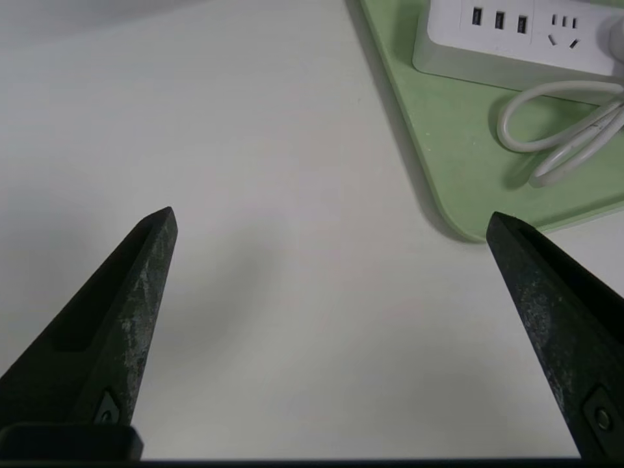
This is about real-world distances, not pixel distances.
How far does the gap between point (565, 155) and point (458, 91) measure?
3.05 inches

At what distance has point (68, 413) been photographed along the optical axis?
0.203ft

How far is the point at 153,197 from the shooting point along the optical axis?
260 mm

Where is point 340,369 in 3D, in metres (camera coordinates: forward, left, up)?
(0.246, -0.016, -0.080)

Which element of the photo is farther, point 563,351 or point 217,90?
point 217,90

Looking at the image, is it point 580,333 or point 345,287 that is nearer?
point 580,333

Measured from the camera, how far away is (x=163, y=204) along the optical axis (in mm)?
259

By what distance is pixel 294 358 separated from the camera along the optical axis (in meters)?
0.25

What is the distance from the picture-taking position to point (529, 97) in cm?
26.7

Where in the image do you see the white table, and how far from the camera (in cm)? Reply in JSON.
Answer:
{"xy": [305, 364], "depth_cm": 24.6}

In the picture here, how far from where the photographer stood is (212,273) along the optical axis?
0.25 m

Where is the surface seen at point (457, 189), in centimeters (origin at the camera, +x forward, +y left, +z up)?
(26.9, -9.2, 2.8)

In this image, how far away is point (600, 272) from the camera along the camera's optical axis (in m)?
0.27

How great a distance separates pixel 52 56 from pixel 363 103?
0.21m

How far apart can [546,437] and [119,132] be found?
32.0cm

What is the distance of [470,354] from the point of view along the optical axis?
0.25 metres

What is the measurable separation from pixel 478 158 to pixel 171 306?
21.3 cm

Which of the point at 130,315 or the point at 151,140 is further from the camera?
the point at 151,140
